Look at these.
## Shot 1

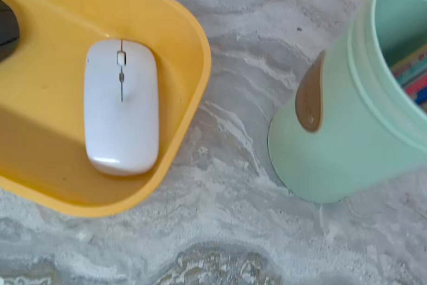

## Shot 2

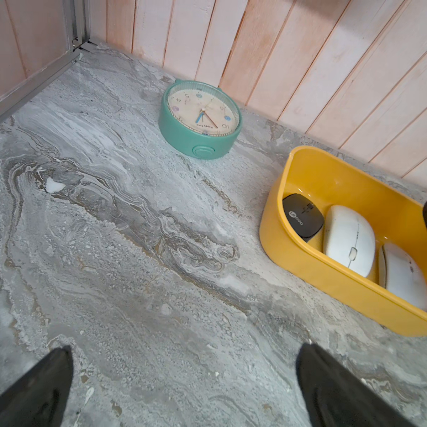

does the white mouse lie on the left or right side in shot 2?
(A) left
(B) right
B
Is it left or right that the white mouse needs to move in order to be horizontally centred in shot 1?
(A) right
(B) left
A
